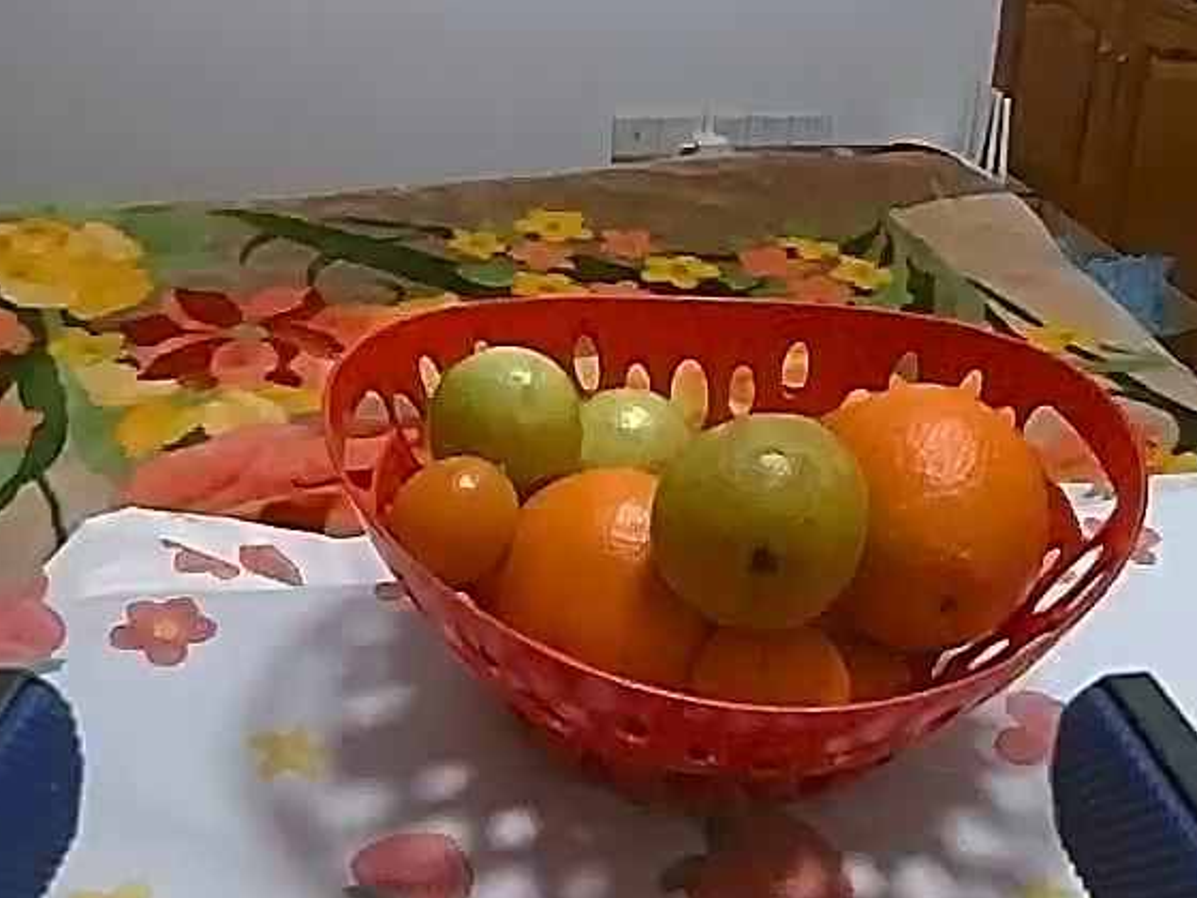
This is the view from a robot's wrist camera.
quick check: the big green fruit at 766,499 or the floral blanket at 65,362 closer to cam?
big green fruit
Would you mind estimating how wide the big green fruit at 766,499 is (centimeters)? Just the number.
5.5
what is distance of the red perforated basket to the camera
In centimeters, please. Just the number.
31.1
